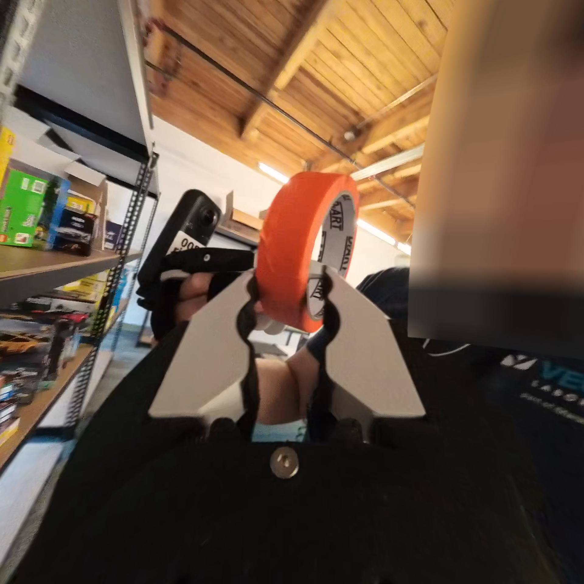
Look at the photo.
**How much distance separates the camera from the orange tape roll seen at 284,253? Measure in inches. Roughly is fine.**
Roughly 5in.

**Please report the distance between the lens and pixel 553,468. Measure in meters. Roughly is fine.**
0.16m or so.

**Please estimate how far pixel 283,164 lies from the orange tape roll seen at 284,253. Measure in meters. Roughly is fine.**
Approximately 4.46m.

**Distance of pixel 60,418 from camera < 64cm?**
nope

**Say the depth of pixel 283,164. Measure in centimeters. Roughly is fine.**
The camera is 406cm from pixel 283,164.

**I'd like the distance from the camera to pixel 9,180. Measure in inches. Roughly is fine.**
The depth is 23in.

